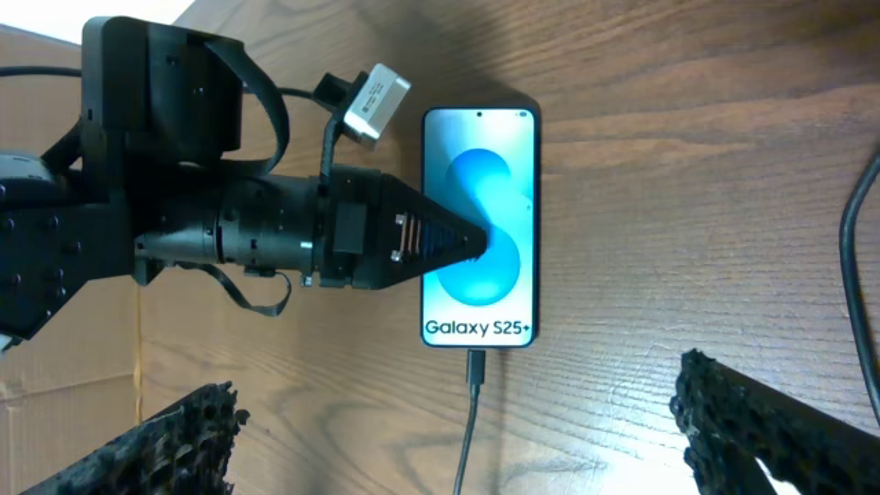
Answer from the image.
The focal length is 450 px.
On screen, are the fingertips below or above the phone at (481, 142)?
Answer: below
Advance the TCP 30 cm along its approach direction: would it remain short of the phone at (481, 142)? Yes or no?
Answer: no
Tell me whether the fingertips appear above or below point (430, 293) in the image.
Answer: below
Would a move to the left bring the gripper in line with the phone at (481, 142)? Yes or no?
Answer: no
